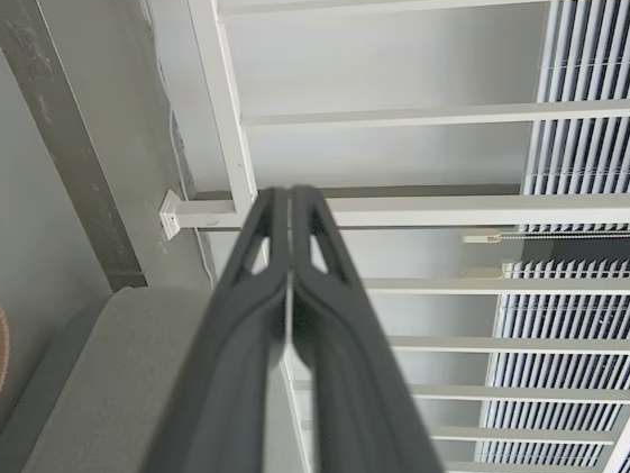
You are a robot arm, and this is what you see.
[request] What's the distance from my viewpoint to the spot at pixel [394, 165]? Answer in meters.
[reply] 1.179 meters
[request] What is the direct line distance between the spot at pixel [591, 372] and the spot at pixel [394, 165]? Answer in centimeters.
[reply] 65.0 centimeters
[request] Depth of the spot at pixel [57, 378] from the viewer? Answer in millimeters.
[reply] 663 millimeters
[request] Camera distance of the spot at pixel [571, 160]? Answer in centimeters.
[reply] 94.1 centimeters
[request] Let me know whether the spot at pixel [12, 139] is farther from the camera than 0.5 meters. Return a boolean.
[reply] True
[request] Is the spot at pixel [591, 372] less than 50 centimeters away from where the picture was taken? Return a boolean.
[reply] False
